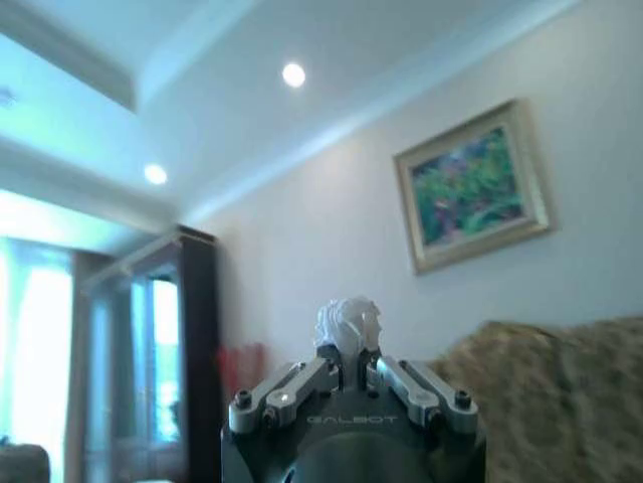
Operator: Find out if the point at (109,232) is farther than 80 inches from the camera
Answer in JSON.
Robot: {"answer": true}
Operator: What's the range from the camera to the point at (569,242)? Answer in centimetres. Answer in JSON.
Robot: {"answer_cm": 182.0}
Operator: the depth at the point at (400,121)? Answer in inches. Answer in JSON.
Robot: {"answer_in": 95.1}
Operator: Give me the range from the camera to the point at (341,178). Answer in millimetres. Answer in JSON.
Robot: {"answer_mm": 2605}
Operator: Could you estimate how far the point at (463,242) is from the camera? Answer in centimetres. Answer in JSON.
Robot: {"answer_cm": 210.5}
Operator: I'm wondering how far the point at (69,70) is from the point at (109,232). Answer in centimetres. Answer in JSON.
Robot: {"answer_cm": 155.4}
